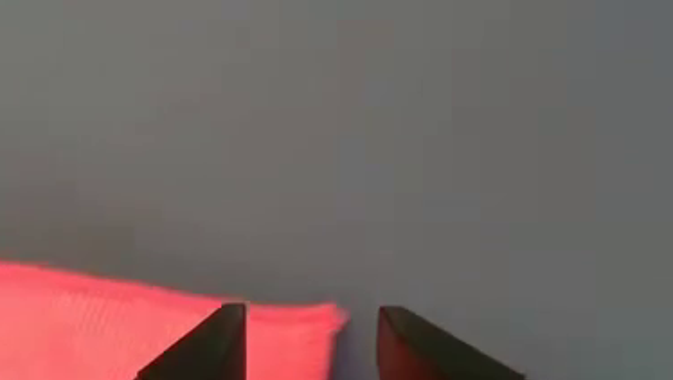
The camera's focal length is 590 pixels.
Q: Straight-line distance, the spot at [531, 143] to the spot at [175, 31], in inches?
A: 4.2 inches.
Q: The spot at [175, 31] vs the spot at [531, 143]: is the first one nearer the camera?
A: No.
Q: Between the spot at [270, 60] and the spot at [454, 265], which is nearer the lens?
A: The spot at [454, 265].
